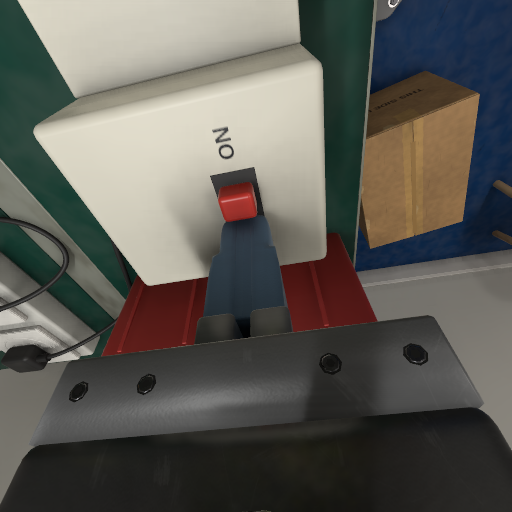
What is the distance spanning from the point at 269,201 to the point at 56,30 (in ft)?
0.34

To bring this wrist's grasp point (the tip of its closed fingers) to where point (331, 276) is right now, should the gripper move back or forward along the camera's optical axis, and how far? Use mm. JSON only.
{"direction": "forward", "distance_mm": 114}

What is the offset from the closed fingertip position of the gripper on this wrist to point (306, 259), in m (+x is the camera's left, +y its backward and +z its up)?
(-0.028, -0.011, -0.006)

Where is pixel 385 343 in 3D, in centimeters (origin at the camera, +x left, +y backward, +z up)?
(-2.9, -6.0, -1.9)

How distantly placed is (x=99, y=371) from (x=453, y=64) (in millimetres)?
1157

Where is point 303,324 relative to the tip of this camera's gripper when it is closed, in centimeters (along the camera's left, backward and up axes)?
(-4.0, -8.4, -5.9)

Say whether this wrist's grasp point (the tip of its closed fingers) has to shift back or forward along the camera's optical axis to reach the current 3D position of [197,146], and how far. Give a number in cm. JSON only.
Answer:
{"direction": "back", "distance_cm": 3.2}

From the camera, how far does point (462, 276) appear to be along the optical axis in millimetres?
1330

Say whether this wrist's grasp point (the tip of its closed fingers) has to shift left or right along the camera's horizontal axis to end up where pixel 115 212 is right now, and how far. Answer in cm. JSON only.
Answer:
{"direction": "left", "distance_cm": 6.0}

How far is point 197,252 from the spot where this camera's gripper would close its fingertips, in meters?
0.03

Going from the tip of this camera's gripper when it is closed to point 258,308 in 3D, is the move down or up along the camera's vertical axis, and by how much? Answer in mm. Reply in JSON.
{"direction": "down", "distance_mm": 20}

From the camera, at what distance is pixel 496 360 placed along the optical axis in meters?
1.04

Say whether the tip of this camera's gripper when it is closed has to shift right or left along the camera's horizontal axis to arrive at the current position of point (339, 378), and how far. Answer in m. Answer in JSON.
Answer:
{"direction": "right", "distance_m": 0.019}

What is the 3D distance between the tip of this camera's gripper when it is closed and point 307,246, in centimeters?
2.8

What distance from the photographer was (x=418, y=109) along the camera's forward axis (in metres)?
0.69

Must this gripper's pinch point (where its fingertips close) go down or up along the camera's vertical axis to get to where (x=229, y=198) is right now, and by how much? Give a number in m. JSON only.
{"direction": "up", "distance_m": 0.018}

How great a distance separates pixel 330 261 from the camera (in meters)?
0.26

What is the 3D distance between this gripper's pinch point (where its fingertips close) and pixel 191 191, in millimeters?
39

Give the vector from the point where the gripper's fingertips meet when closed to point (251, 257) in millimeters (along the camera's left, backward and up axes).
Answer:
(0, 33, -4)

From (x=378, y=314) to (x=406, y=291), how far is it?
0.20 metres
